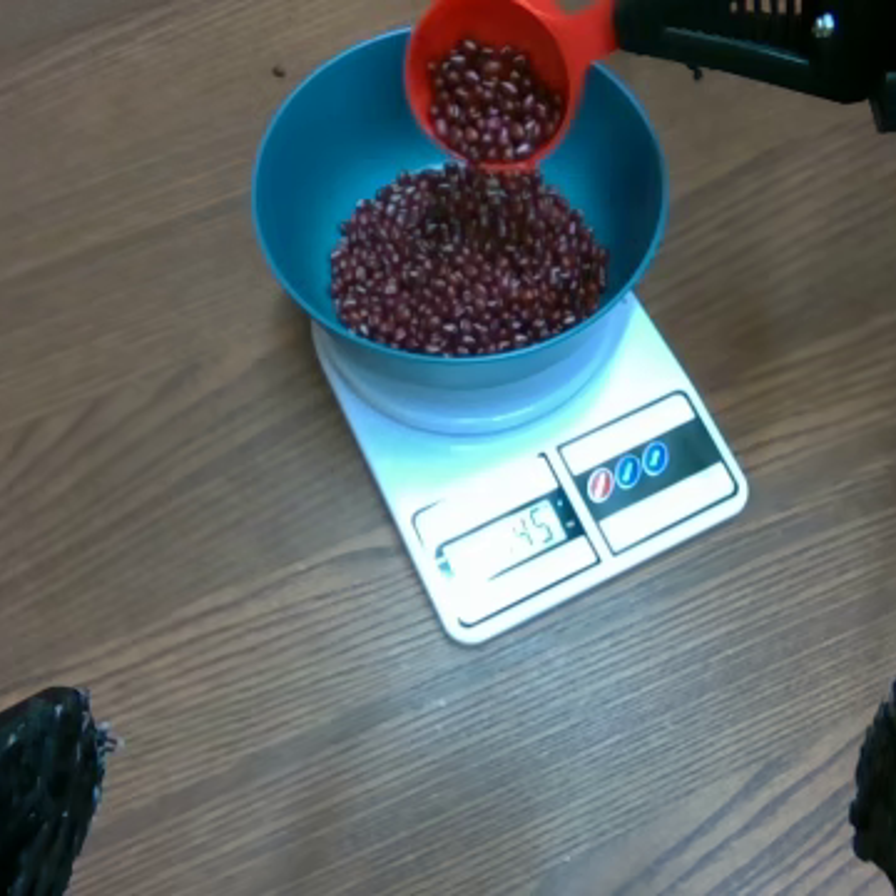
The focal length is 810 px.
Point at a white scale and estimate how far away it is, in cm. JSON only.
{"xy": [553, 474], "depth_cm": 36.7}
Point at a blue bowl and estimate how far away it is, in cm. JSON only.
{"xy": [344, 140], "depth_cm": 37.0}
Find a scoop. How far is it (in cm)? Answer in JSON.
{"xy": [566, 41], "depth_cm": 27.1}
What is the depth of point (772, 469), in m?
0.390
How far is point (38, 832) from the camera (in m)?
0.085
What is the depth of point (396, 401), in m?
0.354
